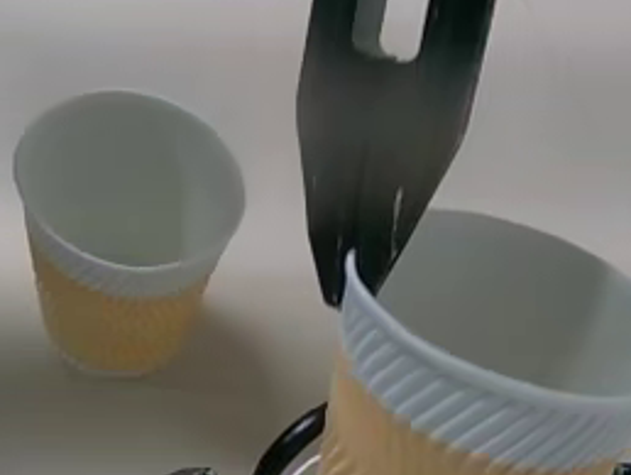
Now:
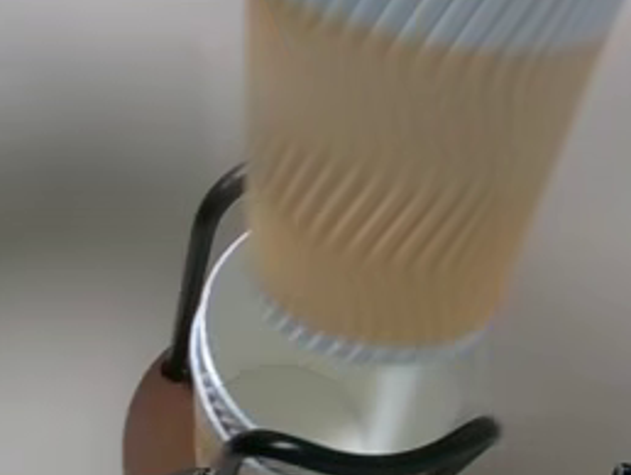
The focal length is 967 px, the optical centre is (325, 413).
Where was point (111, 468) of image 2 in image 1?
out of view
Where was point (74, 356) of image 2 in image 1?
out of view
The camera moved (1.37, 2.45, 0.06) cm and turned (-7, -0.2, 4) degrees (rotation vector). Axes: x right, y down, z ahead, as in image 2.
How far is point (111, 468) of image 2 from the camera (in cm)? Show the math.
Same point in image 1: out of view, so can't triangulate
Depth by eye: about 33.0 cm
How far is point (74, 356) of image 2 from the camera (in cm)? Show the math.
Same point in image 1: out of view, so can't triangulate
Depth by eye: about 34.1 cm
